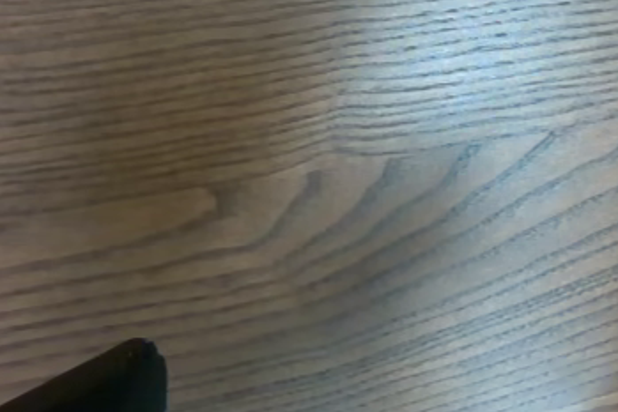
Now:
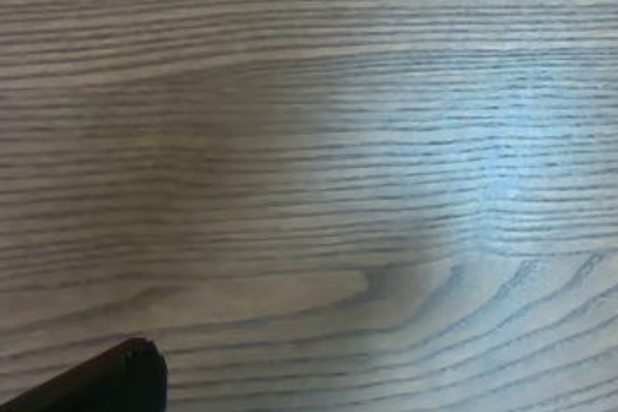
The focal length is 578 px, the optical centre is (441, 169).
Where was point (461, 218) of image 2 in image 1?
[311, 119]
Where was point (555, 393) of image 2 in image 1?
[440, 297]
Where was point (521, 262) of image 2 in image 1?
[386, 161]
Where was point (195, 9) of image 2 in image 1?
out of view
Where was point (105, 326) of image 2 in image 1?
out of view
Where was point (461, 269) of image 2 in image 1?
[318, 175]
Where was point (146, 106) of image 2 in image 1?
out of view
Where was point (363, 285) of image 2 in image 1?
[211, 203]
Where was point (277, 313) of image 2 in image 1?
[120, 242]
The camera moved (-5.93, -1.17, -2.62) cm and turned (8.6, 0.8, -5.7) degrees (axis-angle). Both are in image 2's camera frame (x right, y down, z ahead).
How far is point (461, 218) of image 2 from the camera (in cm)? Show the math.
Match in image 1: (311, 119)
Lens distortion: small
With the camera's turn undone = (311, 119) rotated by (-8.6, -0.8, 5.7) degrees = (304, 193)
Parallax in x = 304 − 461 = -157 px
Pixels from centre = 304 − 441 = -137 px
Depth = (focal length × move right − pixels from centre × move ahead) / parallax = (578 × (-5.93) − (-137) × (-2.62)) / (-157) = (-3427.54 − 358.94) / (-157) = -3786.48 / (-157) = 24.1 cm
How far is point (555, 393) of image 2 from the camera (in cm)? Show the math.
Match in image 1: (440, 297)
Lens distortion: small
With the camera's turn undone = (440, 297) rotated by (-8.6, -0.8, 5.7) degrees = (414, 391)
Parallax in x = 414 − 555 = -141 px
Pixels from centre = 414 − 441 = -27 px
Depth = (focal length × move right − pixels from centre × move ahead) / parallax = (578 × (-5.93) − (-27) × (-2.62)) / (-141) = (-3427.54 − 70.74) / (-141) = -3498.28 / (-141) = 24.8 cm
